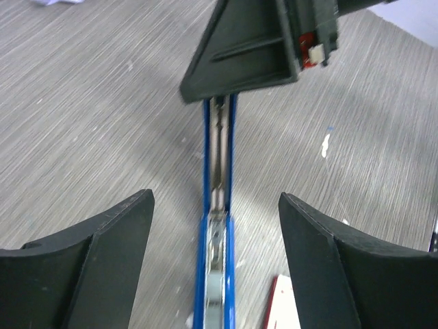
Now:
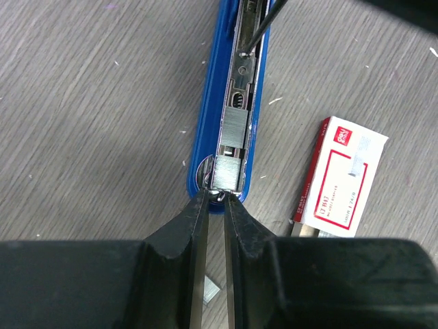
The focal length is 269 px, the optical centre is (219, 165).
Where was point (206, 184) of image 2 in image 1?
out of view
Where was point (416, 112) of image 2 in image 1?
hidden
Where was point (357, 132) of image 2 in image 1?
hidden
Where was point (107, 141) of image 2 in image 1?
hidden
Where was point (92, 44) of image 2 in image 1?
hidden
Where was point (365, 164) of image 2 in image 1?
hidden
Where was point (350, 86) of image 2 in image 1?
hidden
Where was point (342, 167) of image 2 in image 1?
[288, 315]
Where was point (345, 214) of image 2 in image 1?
out of view
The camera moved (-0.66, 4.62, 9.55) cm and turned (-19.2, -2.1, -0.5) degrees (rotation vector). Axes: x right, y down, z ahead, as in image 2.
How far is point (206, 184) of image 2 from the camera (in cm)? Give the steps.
In image 1: out of view, so can't triangulate
Depth ≈ 14.1 cm
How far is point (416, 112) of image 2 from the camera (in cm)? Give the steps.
In image 1: hidden, so can't triangulate
Depth ≈ 18.4 cm
